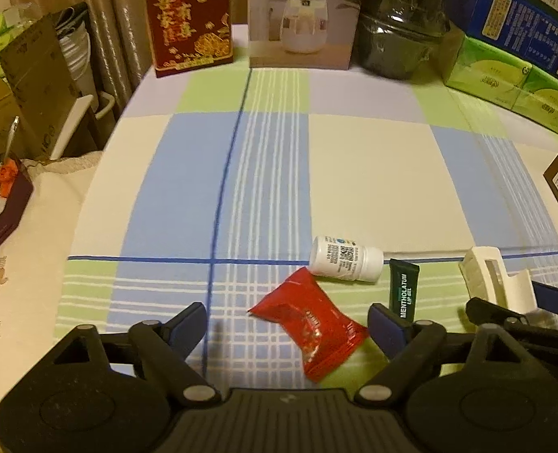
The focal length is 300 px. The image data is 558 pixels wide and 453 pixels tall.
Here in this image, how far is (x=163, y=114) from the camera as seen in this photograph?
297 mm

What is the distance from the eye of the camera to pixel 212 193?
24.1 cm

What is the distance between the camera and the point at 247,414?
2.09 inches

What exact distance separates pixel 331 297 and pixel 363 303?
2.3cm

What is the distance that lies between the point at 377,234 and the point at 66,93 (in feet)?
3.86

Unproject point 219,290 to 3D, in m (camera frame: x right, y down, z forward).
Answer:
(-0.040, 0.043, 0.197)

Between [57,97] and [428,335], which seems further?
[57,97]

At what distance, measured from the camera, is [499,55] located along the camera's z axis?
288 mm

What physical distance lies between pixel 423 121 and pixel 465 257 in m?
0.18

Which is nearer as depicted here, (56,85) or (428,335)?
(428,335)

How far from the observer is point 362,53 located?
13.81 inches

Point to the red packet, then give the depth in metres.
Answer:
(308, 328), 0.163 metres

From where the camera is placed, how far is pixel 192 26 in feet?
0.94

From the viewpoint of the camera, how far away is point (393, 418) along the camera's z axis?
1.95 inches

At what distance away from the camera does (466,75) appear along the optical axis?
0.33 meters

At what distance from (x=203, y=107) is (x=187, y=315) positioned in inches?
9.91

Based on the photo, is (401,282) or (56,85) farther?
(56,85)

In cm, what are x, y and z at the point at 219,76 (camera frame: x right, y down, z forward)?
(-7.6, -18.9, 33.8)
